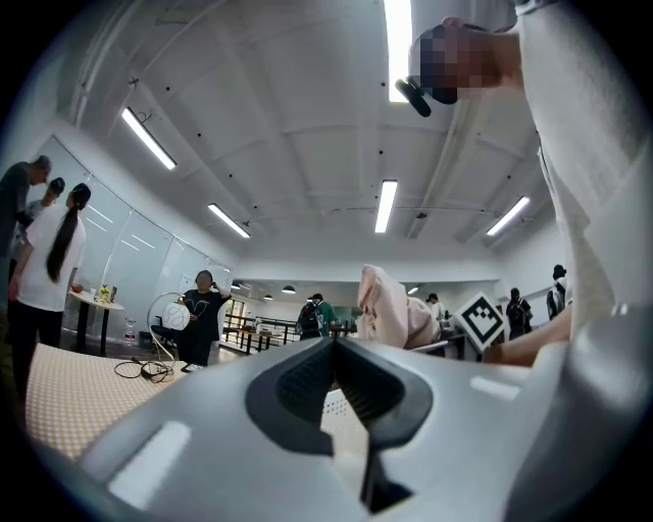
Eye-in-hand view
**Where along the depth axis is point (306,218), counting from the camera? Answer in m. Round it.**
4.0m

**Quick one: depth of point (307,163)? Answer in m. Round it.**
2.6m

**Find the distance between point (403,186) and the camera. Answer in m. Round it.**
2.7m

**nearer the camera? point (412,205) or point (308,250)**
point (412,205)

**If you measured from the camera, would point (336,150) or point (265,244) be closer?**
point (336,150)

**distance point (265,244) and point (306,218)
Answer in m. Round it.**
1.6m

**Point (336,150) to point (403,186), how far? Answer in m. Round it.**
1.5m

